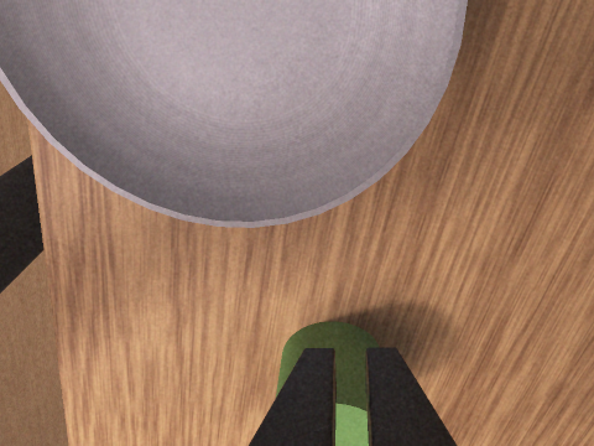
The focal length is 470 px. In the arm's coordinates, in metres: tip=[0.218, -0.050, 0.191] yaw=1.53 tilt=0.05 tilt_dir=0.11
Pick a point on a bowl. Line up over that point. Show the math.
Bowl: at (227, 94)
Going straight down, the gripper lands at: (345, 156)
Offset right in the image ~ -0.050 m
Offset up in the image ~ 0.023 m
Image right, in the arm's axes = (cos(yaw), sin(yaw)) = (cos(1.53), sin(1.53)) = (0.041, 0.999)
Image up, in the arm's axes = (-sin(yaw), cos(yaw)) = (-0.999, 0.041)
Move = offset right * image right + offset up * image up = -0.050 * (0.041, 0.999) + 0.023 * (-0.999, 0.041) = (-0.025, -0.049) m
Goal = tip + move = (0.218, -0.050) + (-0.025, -0.049) = (0.193, -0.099) m
Length of the move = sqrt((-0.025)**2 + (-0.049)**2) = 0.055 m
Lined up before moving (within 0.02 m)? 0.055 >= 0.02, so no
